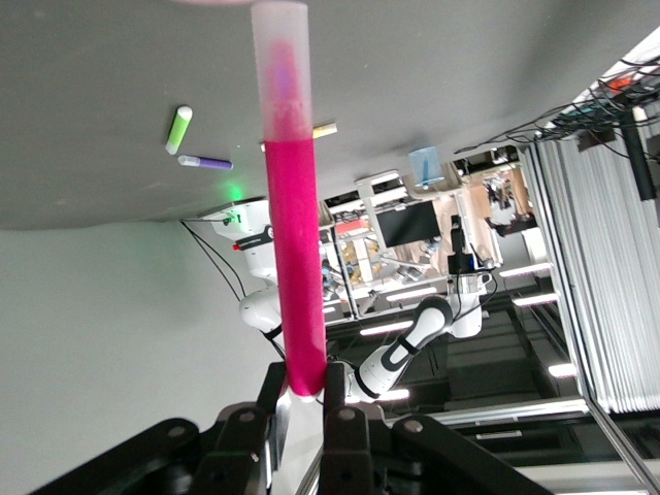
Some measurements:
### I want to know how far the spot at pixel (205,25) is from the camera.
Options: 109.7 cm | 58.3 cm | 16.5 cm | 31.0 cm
31.0 cm

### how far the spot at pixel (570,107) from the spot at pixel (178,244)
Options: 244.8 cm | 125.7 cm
125.7 cm

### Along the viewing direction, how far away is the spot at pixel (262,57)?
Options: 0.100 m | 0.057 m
0.100 m

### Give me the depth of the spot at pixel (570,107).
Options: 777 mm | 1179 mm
1179 mm

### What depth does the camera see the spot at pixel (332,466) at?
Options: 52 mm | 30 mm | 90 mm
90 mm

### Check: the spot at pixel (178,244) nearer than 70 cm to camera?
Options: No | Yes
No

